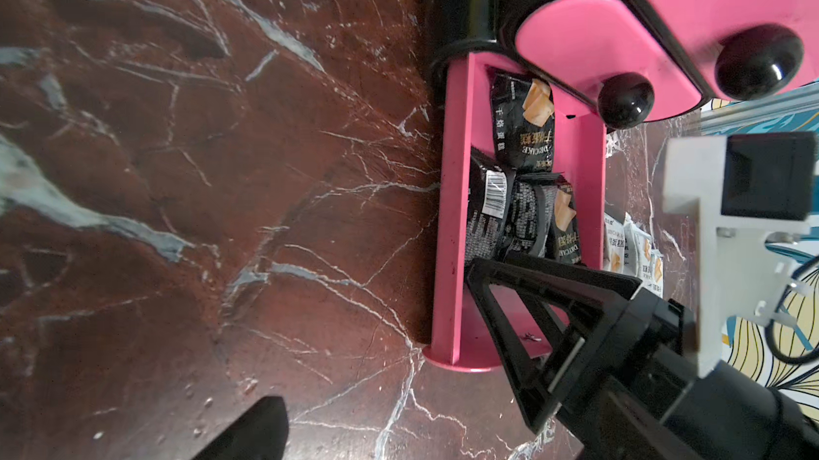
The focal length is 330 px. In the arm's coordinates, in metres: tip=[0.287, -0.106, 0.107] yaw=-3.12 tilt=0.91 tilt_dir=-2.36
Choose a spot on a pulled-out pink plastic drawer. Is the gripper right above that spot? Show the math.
Pulled-out pink plastic drawer: at (460, 350)
Where the gripper would land: (313, 347)
Gap right in the picture ≈ 0.076 m
Gap up in the picture ≈ -0.010 m
Picture right, in the arm's axes = (cos(yaw), sin(yaw)) = (cos(-3.12), sin(-3.12)) = (-1.000, -0.022)
Picture up, in the arm's axes = (-sin(yaw), cos(yaw)) = (0.022, -1.000)
Move = gap right × picture right + gap up × picture up = 0.076 × (-1.000, -0.022) + (-0.010) × (0.022, -1.000) = (-0.076, 0.008) m
Goal = tip + move = (0.287, -0.106) + (-0.076, 0.008) = (0.211, -0.098) m
Distance to move = √((-0.076)² + 0.008²) = 0.076 m
Lined up (within 0.02 m)? 0.076 ≥ 0.02, so no
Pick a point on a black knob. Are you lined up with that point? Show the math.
Black knob: at (762, 56)
Where the gripper would land: (313, 347)
Gap right in the picture ≈ 0.134 m
Gap up in the picture ≈ 0.124 m
Picture right, in the arm's axes = (cos(yaw), sin(yaw)) = (cos(-3.12), sin(-3.12)) = (-1.000, -0.022)
Picture up, in the arm's axes = (-sin(yaw), cos(yaw)) = (0.022, -1.000)
Move = gap right × picture right + gap up × picture up = 0.134 × (-1.000, -0.022) + 0.124 × (0.022, -1.000) = (-0.131, -0.127) m
Goal = tip + move = (0.287, -0.106) + (-0.131, -0.127) = (0.156, -0.233) m
Distance to move = √((-0.131)² + (-0.127)²) = 0.182 m
Lined up (within 0.02 m)? 0.182 ≥ 0.02, so no
